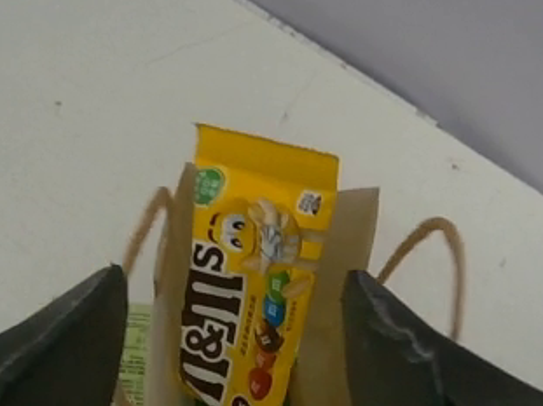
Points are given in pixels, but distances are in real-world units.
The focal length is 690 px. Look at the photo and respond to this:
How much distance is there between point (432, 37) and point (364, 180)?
11.4cm

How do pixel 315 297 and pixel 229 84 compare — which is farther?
pixel 229 84

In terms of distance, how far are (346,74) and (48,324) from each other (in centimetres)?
47.7

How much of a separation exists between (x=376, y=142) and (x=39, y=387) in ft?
1.498

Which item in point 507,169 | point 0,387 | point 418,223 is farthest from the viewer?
point 507,169

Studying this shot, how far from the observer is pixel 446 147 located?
1.746 feet

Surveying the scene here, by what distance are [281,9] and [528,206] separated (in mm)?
255

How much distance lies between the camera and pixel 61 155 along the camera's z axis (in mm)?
506

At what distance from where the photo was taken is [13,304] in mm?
453

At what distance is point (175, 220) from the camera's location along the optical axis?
264 mm

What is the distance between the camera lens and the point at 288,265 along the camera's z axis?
254mm

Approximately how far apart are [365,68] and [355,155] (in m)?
0.086

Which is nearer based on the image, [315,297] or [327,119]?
[315,297]

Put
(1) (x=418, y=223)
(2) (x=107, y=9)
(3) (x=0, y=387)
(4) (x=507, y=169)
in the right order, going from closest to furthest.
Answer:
(3) (x=0, y=387)
(1) (x=418, y=223)
(4) (x=507, y=169)
(2) (x=107, y=9)

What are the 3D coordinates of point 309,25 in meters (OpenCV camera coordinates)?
(0.032, -0.147, 0.568)

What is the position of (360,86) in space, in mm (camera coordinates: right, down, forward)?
(72, -94, 554)

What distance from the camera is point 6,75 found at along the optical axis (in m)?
0.535

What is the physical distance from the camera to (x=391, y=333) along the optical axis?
0.106 metres

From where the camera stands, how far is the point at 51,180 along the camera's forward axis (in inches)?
19.54

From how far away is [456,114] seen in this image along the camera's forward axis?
0.533m

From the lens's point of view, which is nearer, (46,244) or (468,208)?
(46,244)

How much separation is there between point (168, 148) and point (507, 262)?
0.856 ft

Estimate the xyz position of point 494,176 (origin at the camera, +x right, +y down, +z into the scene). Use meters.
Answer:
(0.170, -0.020, 0.522)
